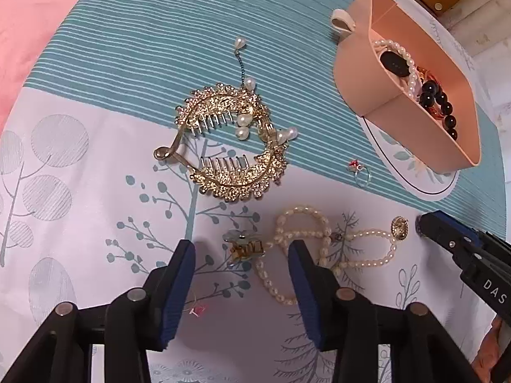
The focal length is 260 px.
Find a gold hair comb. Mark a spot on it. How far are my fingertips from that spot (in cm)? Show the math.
Where the fingertips would meet: at (242, 242), depth ~ 13.1 cm
Gold hair comb: at (218, 105), depth ~ 15.2 cm
Forward = object depth - fingertip depth = 15.2 - 13.1 = 2.1 cm
Right of the fingertips ~ -1.5 cm
Down from the fingertips ~ -7.8 cm
Straight-line distance = sqrt(forward**2 + right**2 + down**2) = sqrt(2.1**2 + (-1.5)**2 + (-7.8)**2) = 8.2 cm
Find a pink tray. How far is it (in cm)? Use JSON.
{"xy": [370, 90], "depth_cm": 15.9}
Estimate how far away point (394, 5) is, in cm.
18.0
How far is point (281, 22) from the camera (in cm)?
18.5
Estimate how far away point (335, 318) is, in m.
0.07
